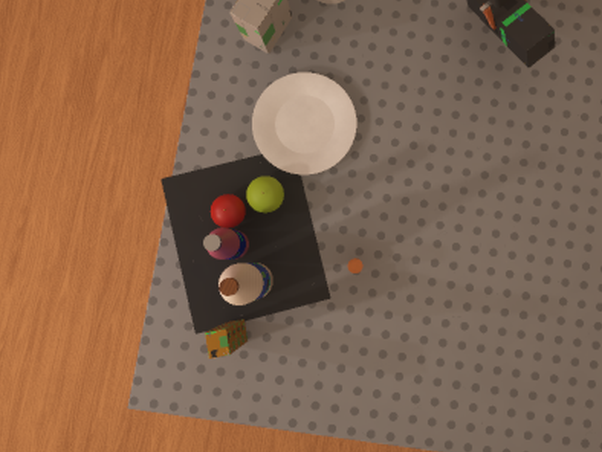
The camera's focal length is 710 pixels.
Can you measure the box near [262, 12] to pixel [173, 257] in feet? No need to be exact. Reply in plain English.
The segment joining the box near [262, 12] and pixel [173, 257] has a length of 2 feet.
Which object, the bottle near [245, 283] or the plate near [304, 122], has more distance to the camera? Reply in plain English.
Comparing the plate near [304, 122] and the bottle near [245, 283], the more distant object is the plate.
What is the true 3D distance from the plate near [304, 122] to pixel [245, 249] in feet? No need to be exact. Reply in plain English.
The distance of the plate near [304, 122] from pixel [245, 249] is about 1 foot.
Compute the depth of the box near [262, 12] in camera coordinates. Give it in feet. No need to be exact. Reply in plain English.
The box near [262, 12] appears at a camera distance of 5 feet.
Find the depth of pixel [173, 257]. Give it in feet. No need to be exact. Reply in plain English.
The depth of pixel [173, 257] is 5 feet.
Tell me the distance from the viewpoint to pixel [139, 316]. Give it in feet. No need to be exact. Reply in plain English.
From where the picture was taken, pixel [139, 316] is about 7 feet away.
